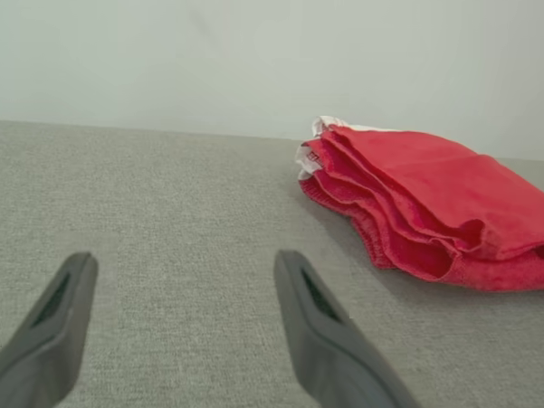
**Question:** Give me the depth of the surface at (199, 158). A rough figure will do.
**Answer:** 380mm

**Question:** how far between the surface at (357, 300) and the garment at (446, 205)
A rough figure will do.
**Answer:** 77mm

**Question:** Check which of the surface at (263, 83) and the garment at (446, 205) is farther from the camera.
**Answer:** The surface at (263, 83)

